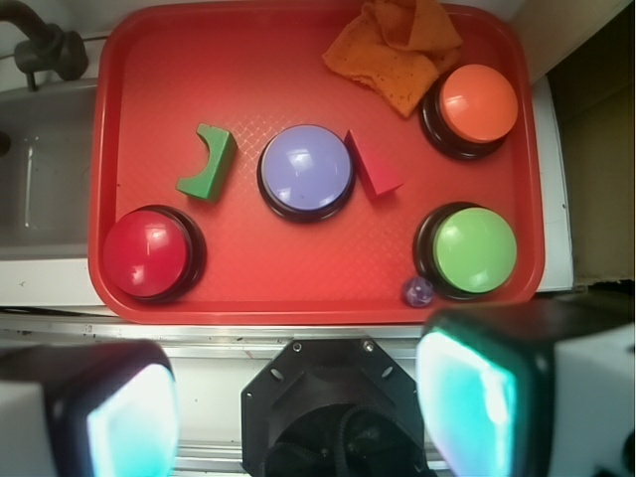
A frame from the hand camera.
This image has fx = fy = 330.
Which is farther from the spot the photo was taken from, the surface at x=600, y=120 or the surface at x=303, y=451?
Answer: surface at x=600, y=120
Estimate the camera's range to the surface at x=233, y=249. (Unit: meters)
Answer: 0.297
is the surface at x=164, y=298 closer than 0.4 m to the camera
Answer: yes
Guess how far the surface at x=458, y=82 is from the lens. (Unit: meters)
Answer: 0.282
